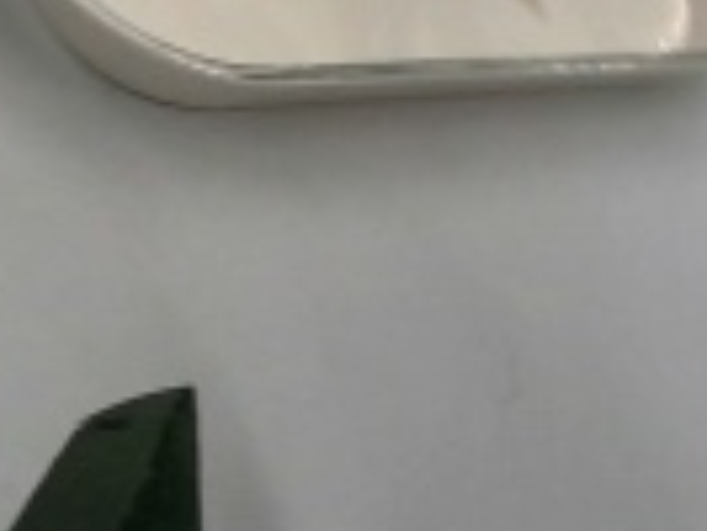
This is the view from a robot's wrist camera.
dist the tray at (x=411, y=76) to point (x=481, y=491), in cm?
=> 6.2
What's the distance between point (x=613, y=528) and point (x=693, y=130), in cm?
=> 8.8
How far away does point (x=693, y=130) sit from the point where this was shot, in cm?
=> 22.9
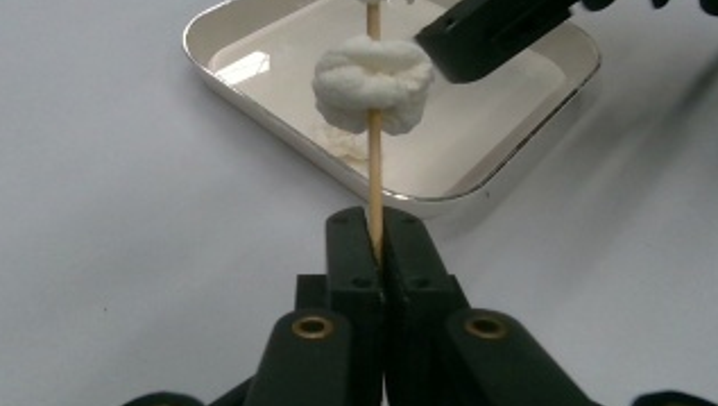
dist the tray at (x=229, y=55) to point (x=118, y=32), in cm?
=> 6.2
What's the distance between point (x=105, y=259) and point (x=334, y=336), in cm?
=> 12.4
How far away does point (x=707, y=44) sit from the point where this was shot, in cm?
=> 28.3
